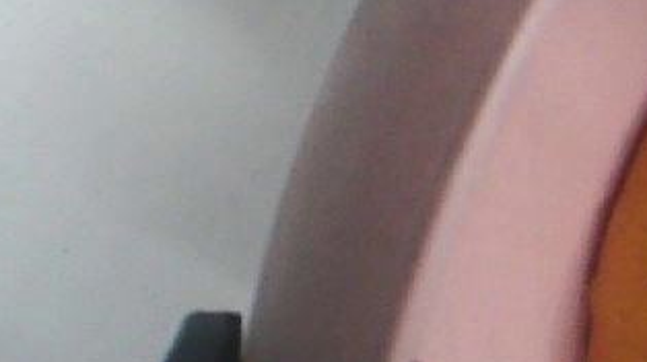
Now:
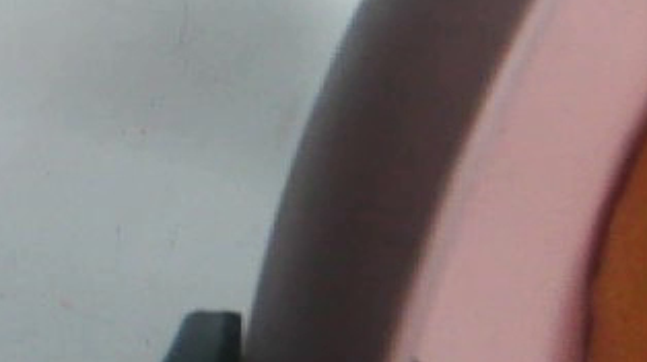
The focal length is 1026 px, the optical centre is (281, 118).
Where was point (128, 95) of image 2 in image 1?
out of view
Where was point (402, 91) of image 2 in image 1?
moved
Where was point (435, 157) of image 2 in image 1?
moved
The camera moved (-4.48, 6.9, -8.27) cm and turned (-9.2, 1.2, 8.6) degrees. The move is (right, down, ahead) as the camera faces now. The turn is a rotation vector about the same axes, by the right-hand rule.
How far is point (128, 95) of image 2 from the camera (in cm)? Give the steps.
Match in image 1: out of view, so can't triangulate
Depth ≈ 32.8 cm
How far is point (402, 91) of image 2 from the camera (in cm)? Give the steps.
Match in image 1: it moved, so can't triangulate
Depth ≈ 7.9 cm
